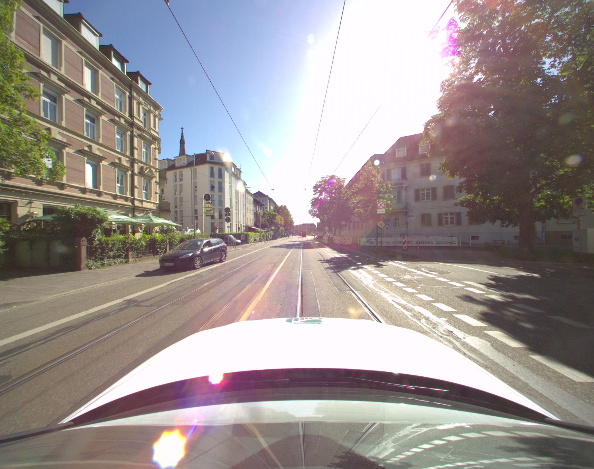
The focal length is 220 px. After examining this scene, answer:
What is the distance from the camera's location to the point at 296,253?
1820 centimetres

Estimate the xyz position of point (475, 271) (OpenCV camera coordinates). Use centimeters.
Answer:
(681, 147, 867)

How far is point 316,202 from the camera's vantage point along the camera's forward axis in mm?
40248

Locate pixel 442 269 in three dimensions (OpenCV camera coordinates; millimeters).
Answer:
(5911, 1508, 9288)

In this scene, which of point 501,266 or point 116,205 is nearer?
point 501,266

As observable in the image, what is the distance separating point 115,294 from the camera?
6237 millimetres

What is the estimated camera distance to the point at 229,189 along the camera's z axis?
4716 centimetres

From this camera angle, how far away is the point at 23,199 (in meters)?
12.5

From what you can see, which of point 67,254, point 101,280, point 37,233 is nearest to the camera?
point 101,280

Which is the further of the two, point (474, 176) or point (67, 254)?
point (474, 176)

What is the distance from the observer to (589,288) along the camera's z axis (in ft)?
19.5

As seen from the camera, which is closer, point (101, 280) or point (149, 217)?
point (101, 280)

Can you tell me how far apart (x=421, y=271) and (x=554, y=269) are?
508 centimetres

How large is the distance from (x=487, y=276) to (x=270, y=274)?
300 inches

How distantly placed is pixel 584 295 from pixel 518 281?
61.1 inches

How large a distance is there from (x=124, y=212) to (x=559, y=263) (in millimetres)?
29279

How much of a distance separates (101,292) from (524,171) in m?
19.2

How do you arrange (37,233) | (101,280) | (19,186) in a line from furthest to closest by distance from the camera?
(19,186), (37,233), (101,280)

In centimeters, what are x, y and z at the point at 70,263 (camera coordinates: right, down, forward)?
(-992, 127, 956)

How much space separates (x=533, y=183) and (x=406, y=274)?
31.4 feet

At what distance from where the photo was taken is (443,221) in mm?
28078

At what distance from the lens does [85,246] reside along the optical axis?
9.87 meters

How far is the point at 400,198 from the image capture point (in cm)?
3055
